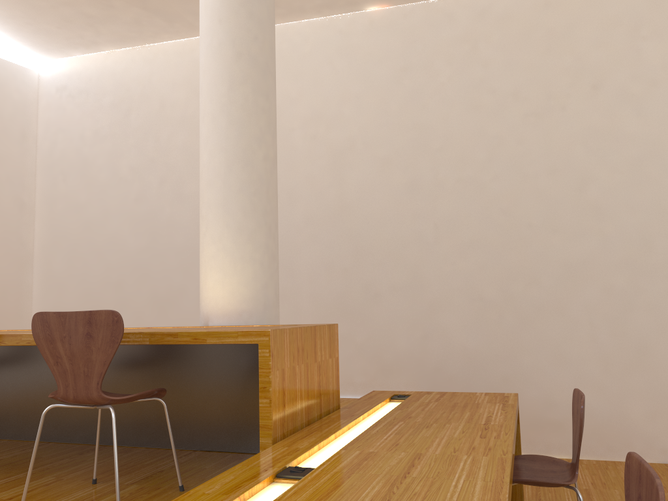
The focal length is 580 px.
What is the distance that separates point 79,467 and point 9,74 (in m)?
4.33

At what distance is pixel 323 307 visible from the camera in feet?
15.2

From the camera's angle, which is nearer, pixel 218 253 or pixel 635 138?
pixel 218 253

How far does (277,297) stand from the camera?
312 centimetres

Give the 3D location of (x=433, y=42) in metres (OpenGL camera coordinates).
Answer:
(0.78, 1.63, -4.54)

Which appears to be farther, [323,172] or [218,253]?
[323,172]

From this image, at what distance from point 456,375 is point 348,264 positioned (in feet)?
3.85

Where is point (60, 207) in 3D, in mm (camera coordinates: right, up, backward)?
(-2627, 410, -5552)

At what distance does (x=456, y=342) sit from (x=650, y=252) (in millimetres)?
1450

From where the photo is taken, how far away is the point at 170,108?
207 inches

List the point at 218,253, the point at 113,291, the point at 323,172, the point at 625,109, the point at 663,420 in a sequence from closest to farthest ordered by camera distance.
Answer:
the point at 218,253, the point at 663,420, the point at 625,109, the point at 323,172, the point at 113,291

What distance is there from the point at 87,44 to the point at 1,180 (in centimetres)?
148

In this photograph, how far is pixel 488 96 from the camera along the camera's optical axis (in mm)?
4365

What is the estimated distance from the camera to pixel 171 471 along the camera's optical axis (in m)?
2.48

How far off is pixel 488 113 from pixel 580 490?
263cm

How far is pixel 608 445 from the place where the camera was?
3895 mm

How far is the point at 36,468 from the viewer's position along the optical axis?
260 cm

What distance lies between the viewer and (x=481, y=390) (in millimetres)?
4188

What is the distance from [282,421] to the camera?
2050 mm

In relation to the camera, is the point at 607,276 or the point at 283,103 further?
the point at 283,103

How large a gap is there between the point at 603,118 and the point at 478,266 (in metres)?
1.36

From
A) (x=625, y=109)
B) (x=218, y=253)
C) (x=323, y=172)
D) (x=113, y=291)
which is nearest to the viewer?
(x=218, y=253)

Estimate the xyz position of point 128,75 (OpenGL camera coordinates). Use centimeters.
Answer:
(-194, 165, -545)
